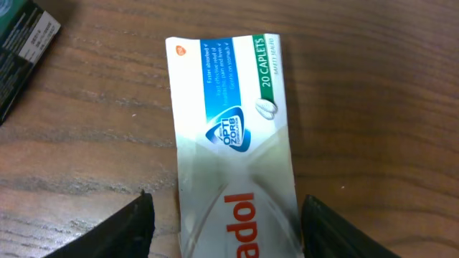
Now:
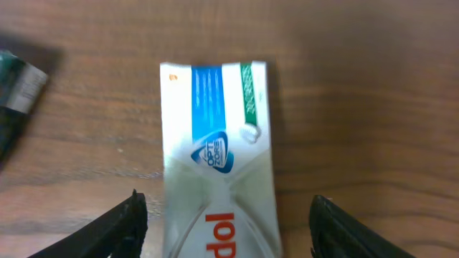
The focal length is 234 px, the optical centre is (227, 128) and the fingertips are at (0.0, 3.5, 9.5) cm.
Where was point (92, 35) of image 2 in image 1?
out of view
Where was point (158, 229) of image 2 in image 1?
[170, 200]
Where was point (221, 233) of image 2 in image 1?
[242, 214]
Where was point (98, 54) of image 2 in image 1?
[118, 10]
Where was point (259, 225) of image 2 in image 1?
[280, 204]
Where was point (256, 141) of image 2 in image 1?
[273, 117]
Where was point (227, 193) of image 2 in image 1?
[245, 172]
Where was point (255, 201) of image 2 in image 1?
[274, 180]
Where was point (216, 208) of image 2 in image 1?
[234, 188]
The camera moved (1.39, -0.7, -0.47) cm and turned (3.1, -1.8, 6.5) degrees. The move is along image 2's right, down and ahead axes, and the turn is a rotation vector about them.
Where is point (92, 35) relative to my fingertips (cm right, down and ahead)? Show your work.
In image 1: out of view, so can't triangulate
Depth by eye ≈ 14.0 cm
Right of the camera = (x - centre x) · depth / focal length = (92 - 227) · 14.0 / 234 = -8.1 cm
Down from the camera = (y - centre y) · depth / focal length = (35 - 128) · 14.0 / 234 = -5.6 cm
From the fingertips = (right, down, depth) - fingertips = (-8.1, -5.6, 14.0) - (0.0, 3.5, 9.5) = (-8.1, -9.1, 4.5) cm
Would the fingertips close on that exact spot? no
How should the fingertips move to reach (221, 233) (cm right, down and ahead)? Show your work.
In image 1: (242, 214)
Lens distortion: small
With the camera's turn undone = (242, 214) rotated by (-3.1, 1.8, -6.5) degrees = (260, 226)
Shift in x = 260 - 221 = 39 px
Pixels from centre = 260 - 227 = 33 px
Depth = (focal length · move right - pixels from centre · move ahead) / shift = (234 · 1.39 - 33 · (-0.47)) / 39 = (325.26 - (-15.51)) / 39 = 340.77 / 39 = 8.7 cm
Right of the camera = (x - centre x) · depth / focal length = (221 - 227) · 8.7 / 234 = -0.2 cm
Down from the camera = (y - centre y) · depth / focal length = (233 - 128) · 8.7 / 234 = 3.9 cm
From the fingertips = (right, down, depth) - fingertips = (-0.2, 3.9, 8.7) - (0.0, 3.5, 9.5) = (-0.2, 0.4, -0.8) cm
Would the fingertips close on that exact spot? yes
